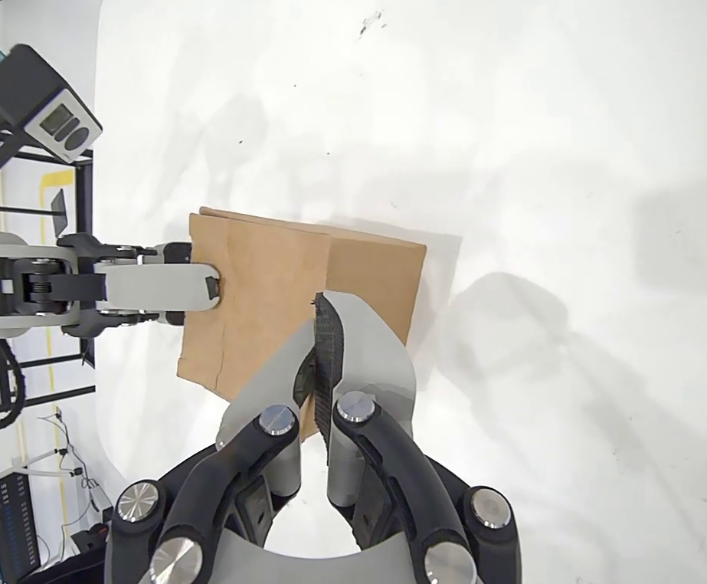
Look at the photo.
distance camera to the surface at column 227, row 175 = 281 millimeters
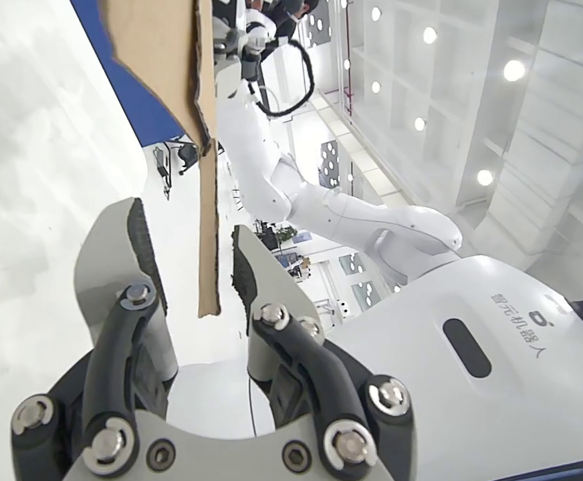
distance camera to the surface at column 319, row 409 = 68 millimeters
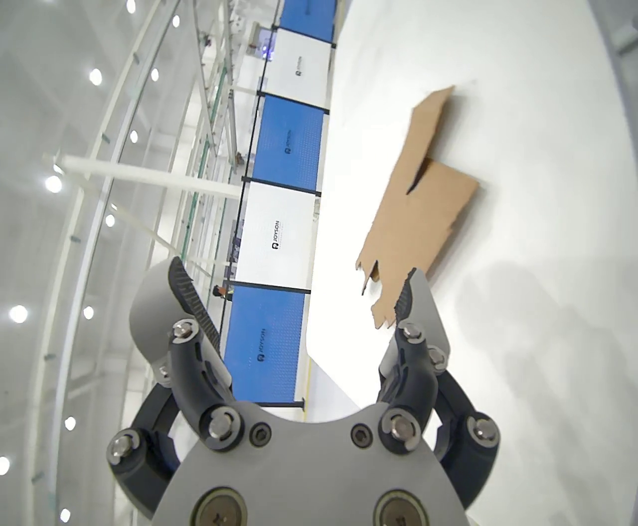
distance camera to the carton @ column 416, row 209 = 228 millimeters
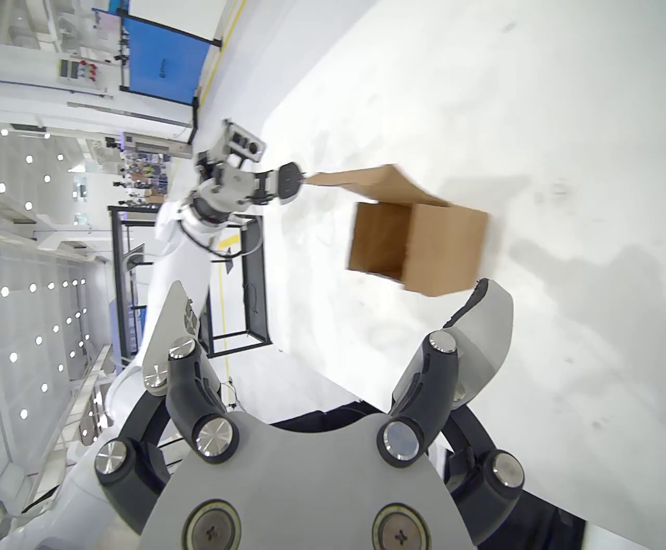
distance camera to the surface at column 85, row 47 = 2868 millimeters
